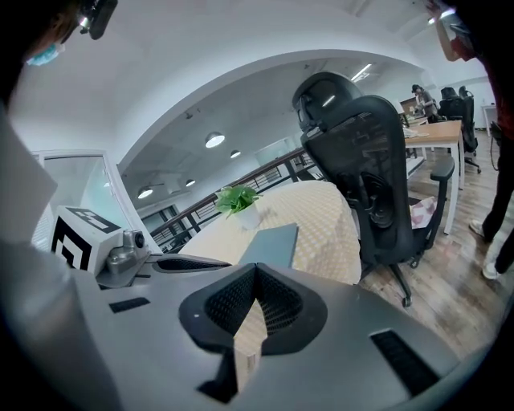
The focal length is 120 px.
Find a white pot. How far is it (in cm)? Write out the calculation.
Location: (249, 217)
Edge pixels: (240, 223), (258, 213)
Size in the image = √((258 - 240)² + (223 - 213)²) = 21 px
Real size ≈ 8.6 cm
Distance from the camera = focal length × real size / size in the image = 120 × 8.6 / 21 = 49.1 cm
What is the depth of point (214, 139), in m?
2.494
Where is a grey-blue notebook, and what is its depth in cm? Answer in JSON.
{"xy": [271, 246], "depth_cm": 30.8}
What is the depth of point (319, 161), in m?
0.585
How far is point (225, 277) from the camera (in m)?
0.078
